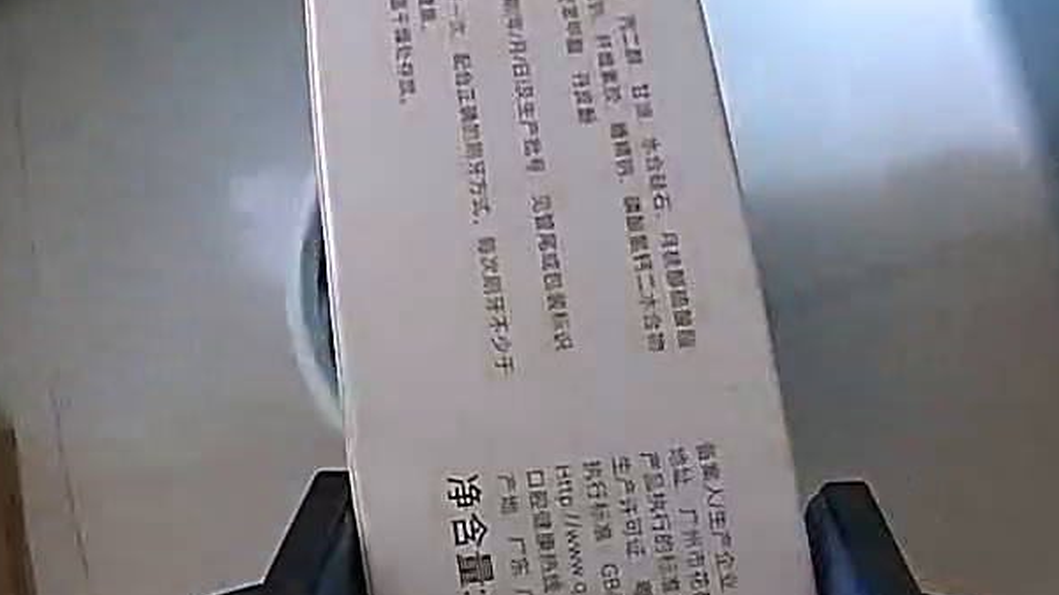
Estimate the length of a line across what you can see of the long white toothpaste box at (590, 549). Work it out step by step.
Real size ≈ 4.7 cm
Opposite edges: (372, 587), (798, 513)
Apparent size = √((798 - 372)² + (587 - 513)²) = 432 px
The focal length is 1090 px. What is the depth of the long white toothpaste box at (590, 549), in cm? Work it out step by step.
Distance from the camera = focal length × real size / apparent size = 1090 × 4.7 / 432 = 11.9 cm
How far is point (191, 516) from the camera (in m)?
0.961
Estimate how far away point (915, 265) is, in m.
0.816
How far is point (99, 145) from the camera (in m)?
1.052
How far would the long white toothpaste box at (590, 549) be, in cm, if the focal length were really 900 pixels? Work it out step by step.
Distance from the camera = focal length × real size / apparent size = 900 × 4.7 / 432 = 9.8 cm
